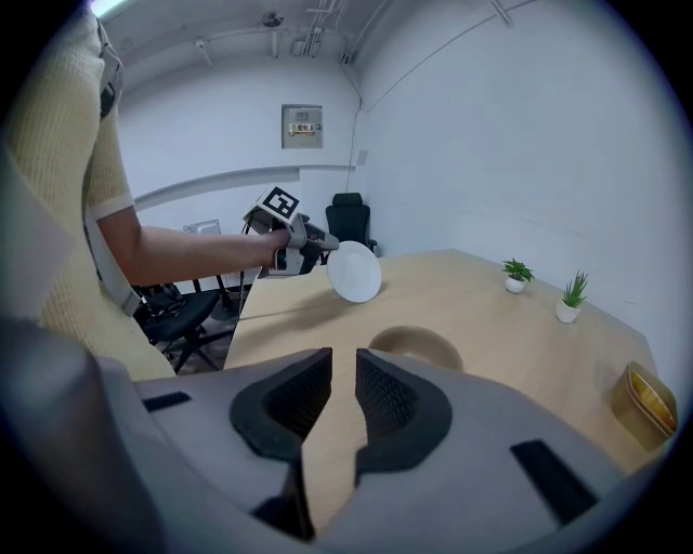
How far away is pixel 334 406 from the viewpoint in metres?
0.162

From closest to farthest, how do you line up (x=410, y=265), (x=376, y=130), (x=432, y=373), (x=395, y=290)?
1. (x=432, y=373)
2. (x=395, y=290)
3. (x=410, y=265)
4. (x=376, y=130)

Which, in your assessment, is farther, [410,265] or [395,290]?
[410,265]

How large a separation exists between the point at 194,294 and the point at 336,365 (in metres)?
1.372

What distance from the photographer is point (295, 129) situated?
56.02 inches

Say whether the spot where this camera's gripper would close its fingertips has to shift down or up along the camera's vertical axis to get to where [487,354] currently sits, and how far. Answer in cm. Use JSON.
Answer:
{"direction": "down", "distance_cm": 8.5}

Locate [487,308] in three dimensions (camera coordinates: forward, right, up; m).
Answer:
(0.315, 0.340, -0.091)

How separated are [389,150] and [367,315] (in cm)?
153.6

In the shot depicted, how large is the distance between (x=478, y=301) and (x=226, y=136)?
238.1 centimetres

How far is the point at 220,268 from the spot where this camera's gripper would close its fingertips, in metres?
0.231

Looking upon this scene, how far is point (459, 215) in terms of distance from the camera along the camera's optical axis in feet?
2.609

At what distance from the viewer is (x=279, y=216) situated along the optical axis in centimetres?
24.9

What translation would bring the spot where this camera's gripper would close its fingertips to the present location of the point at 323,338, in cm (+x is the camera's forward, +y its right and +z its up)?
(16.7, -3.3, -6.5)

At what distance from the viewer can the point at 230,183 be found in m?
1.474

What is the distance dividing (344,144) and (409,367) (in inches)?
85.87

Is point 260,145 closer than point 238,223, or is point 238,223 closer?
point 260,145

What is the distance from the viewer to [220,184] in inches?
56.73

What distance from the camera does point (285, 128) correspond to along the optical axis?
138.7cm

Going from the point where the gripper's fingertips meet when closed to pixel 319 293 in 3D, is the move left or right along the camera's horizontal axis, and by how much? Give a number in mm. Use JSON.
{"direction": "left", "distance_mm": 61}

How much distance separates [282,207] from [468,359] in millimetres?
393

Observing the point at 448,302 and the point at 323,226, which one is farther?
the point at 323,226

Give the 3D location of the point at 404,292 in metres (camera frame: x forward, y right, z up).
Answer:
(0.412, 0.153, -0.057)

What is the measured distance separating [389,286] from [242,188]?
6.380ft

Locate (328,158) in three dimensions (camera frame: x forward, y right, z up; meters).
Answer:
(1.647, -0.196, 1.288)

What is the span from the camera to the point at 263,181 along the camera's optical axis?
1.588 m

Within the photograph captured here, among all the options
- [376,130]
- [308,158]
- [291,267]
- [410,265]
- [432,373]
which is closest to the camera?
[432,373]

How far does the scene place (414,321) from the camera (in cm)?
30.3
